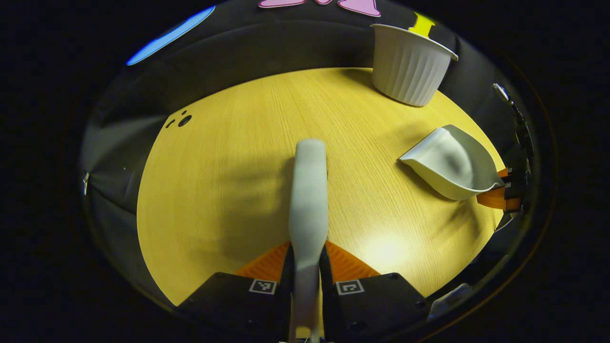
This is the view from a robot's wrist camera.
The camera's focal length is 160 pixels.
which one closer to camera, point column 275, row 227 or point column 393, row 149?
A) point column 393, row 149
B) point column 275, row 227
B) point column 275, row 227
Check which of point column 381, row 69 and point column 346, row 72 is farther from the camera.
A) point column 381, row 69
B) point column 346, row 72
B) point column 346, row 72
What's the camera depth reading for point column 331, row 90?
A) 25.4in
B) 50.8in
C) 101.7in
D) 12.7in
D) 12.7in
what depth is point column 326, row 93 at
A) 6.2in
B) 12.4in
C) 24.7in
B) 12.4in
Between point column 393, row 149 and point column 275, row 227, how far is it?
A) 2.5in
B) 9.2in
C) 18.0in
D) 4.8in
B) 9.2in
